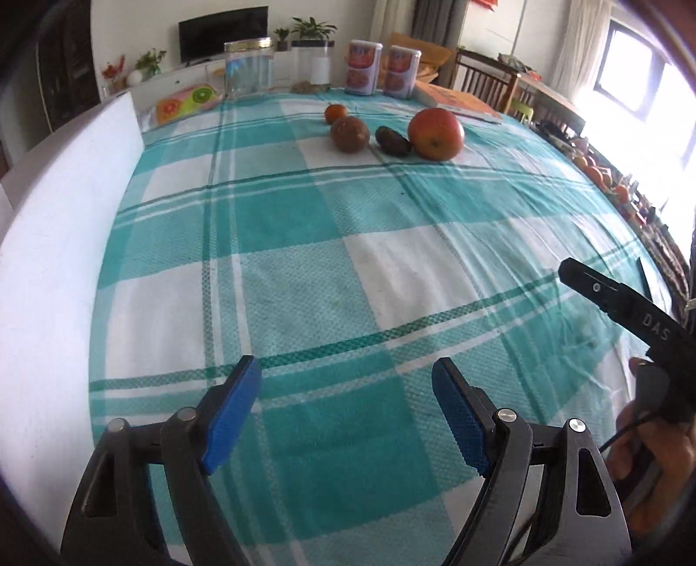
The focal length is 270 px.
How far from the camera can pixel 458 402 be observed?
3.26 inches

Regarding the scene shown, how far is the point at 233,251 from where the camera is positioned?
0.176 m

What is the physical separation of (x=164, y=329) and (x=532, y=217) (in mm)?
368

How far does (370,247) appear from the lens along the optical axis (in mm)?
189

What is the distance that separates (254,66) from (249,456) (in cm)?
53.5

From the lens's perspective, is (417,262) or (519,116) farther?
(519,116)

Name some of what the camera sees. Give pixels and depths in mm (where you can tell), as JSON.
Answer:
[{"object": "fruit-print pouch", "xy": [185, 100], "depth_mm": 315}, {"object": "dark wrinkled fruit", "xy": [392, 140], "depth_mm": 266}, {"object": "teal checked tablecloth", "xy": [348, 243], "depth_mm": 189}, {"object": "small orange", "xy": [336, 113]}, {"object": "white box wall", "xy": [65, 217]}, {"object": "brown round fruit", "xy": [350, 133], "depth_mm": 242}]

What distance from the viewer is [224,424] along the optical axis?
0.072 m

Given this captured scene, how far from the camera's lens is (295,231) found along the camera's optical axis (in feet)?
0.628

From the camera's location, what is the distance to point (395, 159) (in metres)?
0.271

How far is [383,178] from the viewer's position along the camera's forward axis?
24.3 cm

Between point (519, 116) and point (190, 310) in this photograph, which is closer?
point (190, 310)

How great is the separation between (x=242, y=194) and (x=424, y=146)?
0.667 ft

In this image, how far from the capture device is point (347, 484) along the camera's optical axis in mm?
103

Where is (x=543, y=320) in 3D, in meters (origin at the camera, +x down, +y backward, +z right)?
(0.025, -0.166, 0.155)

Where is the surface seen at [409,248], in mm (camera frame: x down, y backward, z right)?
(-29, -192, 48)

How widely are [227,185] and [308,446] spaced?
0.222 m

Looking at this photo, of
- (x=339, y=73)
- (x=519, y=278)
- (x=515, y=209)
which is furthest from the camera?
(x=339, y=73)
